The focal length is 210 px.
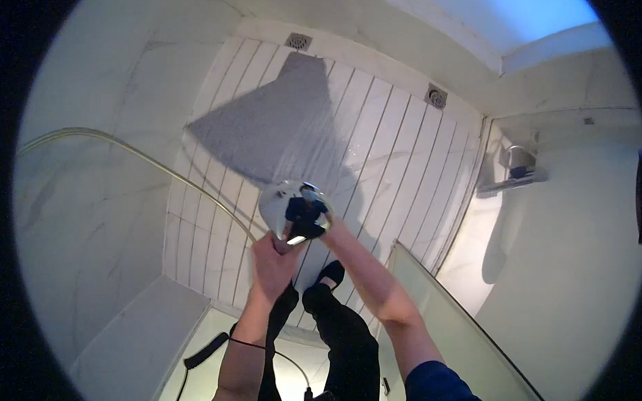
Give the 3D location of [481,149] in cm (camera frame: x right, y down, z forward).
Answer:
(73.6, -23.4, 74.4)

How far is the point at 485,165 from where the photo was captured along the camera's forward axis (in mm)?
744

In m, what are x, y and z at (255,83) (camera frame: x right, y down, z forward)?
(-0.256, -0.443, 0.690)

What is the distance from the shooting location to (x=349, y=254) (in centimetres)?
32.5

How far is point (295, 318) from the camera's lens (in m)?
0.879

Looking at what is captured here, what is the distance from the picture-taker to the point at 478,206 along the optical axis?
78.7 centimetres

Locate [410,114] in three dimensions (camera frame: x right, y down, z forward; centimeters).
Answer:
(35.3, -34.4, 73.4)

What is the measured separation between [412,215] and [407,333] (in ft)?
2.097

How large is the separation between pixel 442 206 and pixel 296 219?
73.3 centimetres

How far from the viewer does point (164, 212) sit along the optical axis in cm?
76.7

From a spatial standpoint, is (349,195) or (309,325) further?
(309,325)

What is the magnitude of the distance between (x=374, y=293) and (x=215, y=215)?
0.693m

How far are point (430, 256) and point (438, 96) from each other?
71.2 cm

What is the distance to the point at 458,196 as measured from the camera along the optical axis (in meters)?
0.791

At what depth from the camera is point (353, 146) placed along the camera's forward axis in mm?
740

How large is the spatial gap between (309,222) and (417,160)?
622mm

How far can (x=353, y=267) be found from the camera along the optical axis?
32.1cm

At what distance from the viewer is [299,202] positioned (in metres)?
0.300

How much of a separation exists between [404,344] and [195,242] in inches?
34.31
